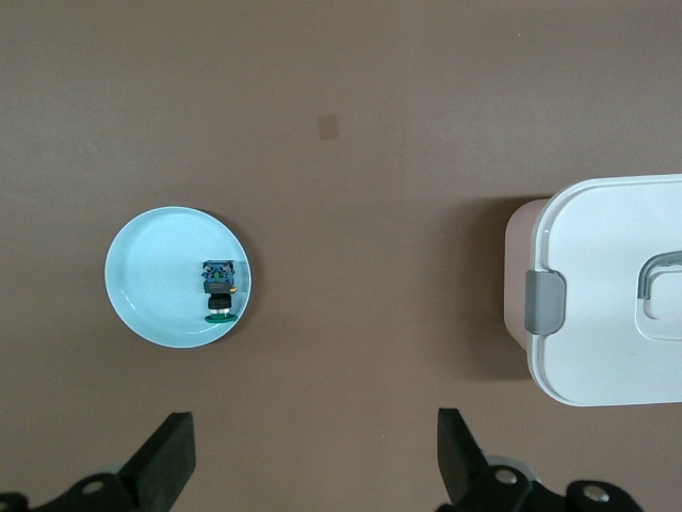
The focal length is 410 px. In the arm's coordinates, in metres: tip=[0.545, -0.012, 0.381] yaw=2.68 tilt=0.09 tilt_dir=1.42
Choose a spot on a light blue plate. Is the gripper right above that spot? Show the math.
Light blue plate: pixel (157, 255)
Where the gripper would land: (328, 257)
Error right in the image ≈ -0.221 m
Error up in the image ≈ 0.009 m
Image right, in the arm's axes = (cos(yaw), sin(yaw)) = (cos(2.68), sin(2.68)) = (-0.895, 0.445)
Image up, in the arm's axes = (-sin(yaw), cos(yaw)) = (-0.445, -0.895)
Move = error right × image right + error up × image up = -0.221 × (-0.895, 0.445) + 0.009 × (-0.445, -0.895) = (0.194, -0.106) m
Goal = tip + move = (0.545, -0.012) + (0.194, -0.106) = (0.739, -0.118) m
Distance to move = √(0.194² + (-0.106)²) = 0.221 m
Lined up (within 0.02 m)? 0.221 ≥ 0.02, so no
